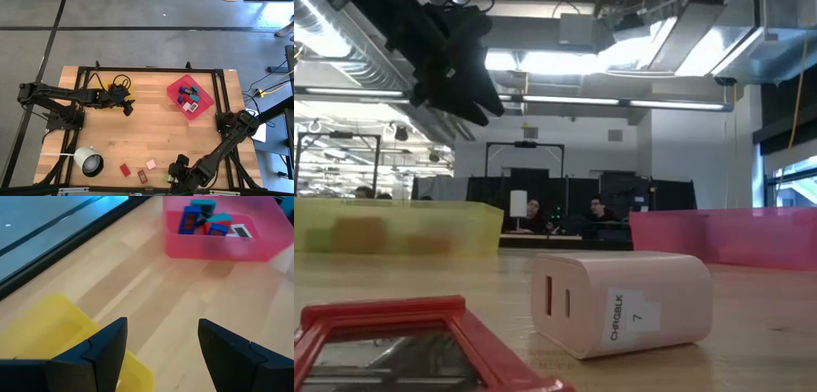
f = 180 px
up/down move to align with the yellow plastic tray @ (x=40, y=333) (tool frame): 9.5cm down
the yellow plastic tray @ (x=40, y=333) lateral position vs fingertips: 17.4cm to the left
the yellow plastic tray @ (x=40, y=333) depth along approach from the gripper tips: 13.9cm
